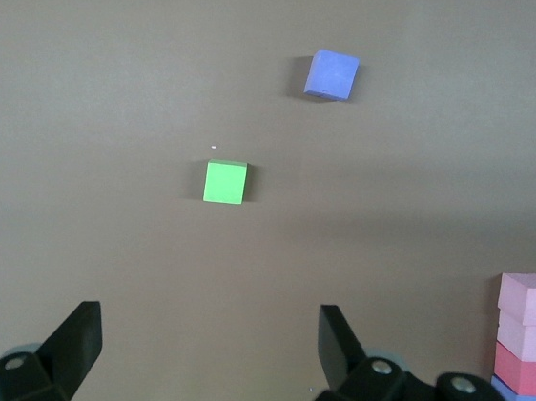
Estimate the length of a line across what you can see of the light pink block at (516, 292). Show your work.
Actual size ≈ 7.4 cm
Edge pixels: (516, 273), (516, 319)
Size in the image = 319 - 273 = 46 px
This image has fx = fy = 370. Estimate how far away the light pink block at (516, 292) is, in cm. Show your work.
Depth = focal length · actual size / size in the image = 370 · 7.4 / 46 = 59.5 cm
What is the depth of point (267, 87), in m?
0.598
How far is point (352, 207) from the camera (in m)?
0.624
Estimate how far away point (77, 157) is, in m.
0.631
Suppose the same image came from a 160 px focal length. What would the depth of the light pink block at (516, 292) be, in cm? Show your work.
Depth = focal length · actual size / size in the image = 160 · 7.4 / 46 = 25.7 cm
